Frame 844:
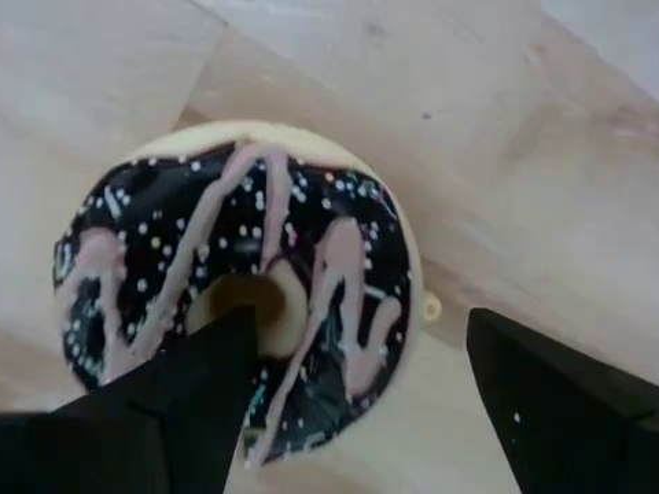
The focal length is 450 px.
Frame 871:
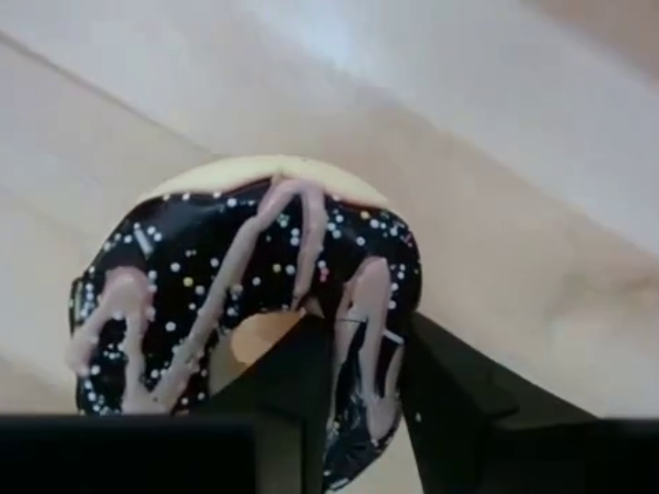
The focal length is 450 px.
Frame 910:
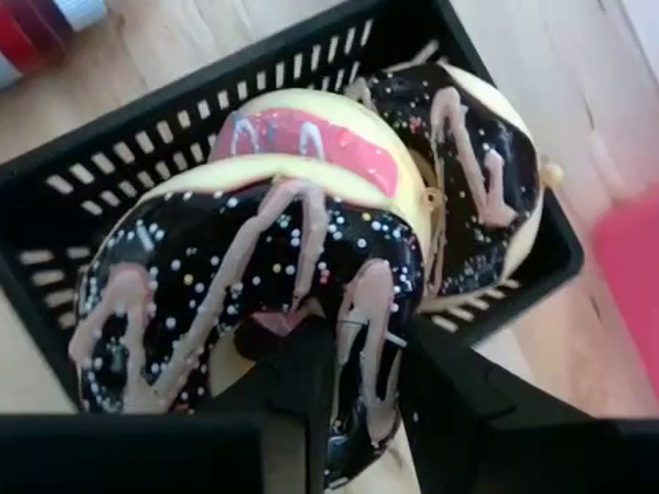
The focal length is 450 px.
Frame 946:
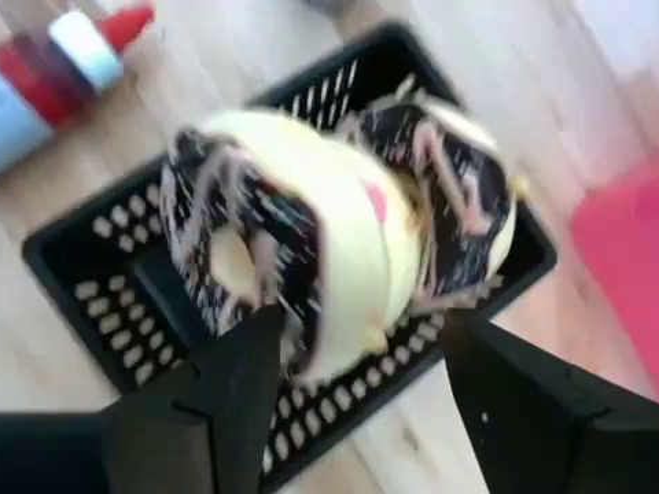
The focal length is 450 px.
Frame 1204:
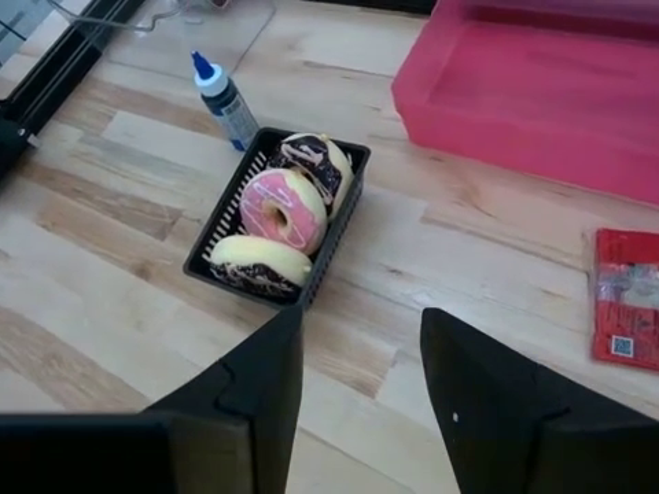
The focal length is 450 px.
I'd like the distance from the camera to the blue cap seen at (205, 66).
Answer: 40.5cm
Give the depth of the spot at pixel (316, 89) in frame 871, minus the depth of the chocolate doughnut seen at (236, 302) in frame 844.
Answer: 4.7cm
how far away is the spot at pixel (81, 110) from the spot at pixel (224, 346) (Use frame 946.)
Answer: 14.9cm
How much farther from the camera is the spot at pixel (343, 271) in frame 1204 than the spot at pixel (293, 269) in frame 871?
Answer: 30.9cm
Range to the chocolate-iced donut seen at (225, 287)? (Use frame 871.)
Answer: 8.5cm
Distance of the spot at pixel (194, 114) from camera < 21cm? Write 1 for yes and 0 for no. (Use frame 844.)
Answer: 1
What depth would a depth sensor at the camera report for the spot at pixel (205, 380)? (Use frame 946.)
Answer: 6.8cm
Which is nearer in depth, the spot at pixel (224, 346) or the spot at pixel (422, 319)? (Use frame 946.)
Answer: The spot at pixel (224, 346)
